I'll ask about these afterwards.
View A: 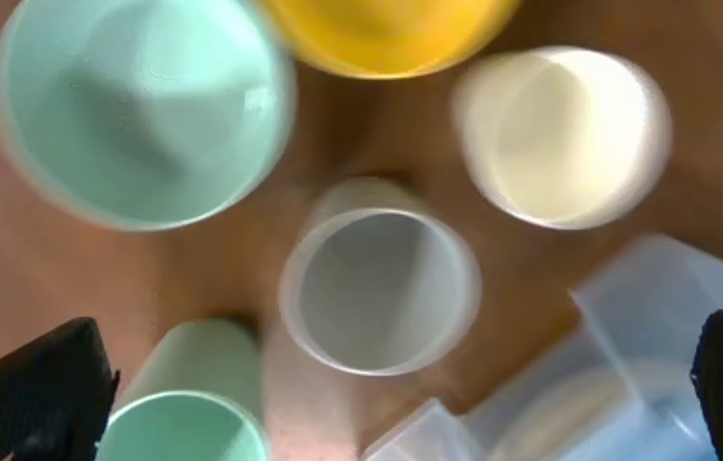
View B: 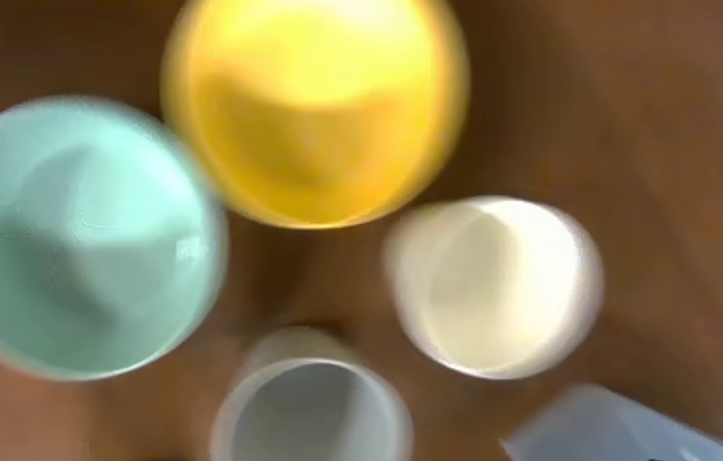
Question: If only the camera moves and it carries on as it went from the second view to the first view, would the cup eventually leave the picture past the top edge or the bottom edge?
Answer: The top edge.

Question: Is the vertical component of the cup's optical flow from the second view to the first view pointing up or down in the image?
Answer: Up.

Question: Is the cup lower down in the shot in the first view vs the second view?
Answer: No.

